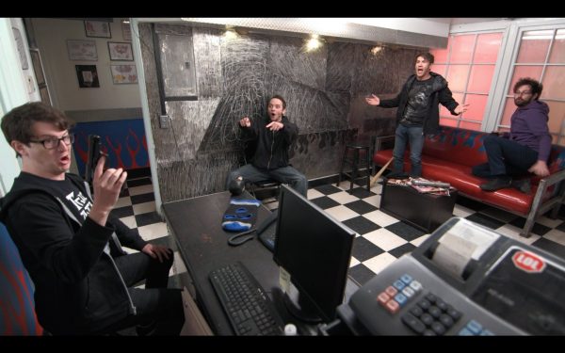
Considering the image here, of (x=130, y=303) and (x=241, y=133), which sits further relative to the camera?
(x=241, y=133)

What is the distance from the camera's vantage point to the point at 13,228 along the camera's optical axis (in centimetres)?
99

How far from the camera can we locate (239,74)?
114 inches

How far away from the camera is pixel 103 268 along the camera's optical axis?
1.20 metres

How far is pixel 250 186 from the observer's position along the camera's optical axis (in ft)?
10.6

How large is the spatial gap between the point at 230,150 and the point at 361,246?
1.64 metres

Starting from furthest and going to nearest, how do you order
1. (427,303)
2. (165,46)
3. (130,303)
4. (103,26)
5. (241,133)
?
(103,26), (241,133), (165,46), (130,303), (427,303)

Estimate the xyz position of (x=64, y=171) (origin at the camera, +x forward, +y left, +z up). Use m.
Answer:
(1.20, 0.90, 0.02)

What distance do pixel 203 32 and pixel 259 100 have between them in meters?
0.82

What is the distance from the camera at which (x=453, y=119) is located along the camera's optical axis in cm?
438

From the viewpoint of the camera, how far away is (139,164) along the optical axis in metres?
4.08

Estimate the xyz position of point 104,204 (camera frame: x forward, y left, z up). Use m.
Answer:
(0.99, 0.61, -0.10)

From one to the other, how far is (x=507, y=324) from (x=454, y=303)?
0.10 m

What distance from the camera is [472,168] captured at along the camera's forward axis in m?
3.35

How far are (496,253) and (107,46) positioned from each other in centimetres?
454

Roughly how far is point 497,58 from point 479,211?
2.02m

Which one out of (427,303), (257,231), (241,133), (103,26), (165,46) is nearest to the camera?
(427,303)

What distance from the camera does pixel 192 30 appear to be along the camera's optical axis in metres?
2.55

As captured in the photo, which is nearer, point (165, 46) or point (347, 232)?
point (347, 232)

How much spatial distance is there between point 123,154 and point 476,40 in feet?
16.5

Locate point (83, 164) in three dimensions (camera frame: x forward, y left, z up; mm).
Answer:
(3678, 2525, 155)

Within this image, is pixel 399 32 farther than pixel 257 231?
Yes

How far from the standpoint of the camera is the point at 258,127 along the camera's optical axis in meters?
3.04
